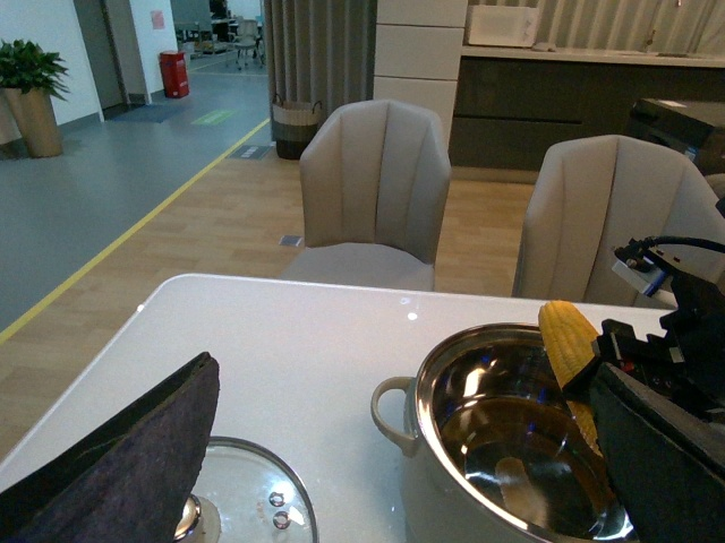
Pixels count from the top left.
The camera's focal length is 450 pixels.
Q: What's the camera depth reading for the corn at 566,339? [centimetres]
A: 35.4
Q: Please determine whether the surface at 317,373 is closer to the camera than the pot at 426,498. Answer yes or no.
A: No
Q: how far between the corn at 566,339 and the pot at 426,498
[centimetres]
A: 17.2
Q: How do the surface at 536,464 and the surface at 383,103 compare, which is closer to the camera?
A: surface at 536,464
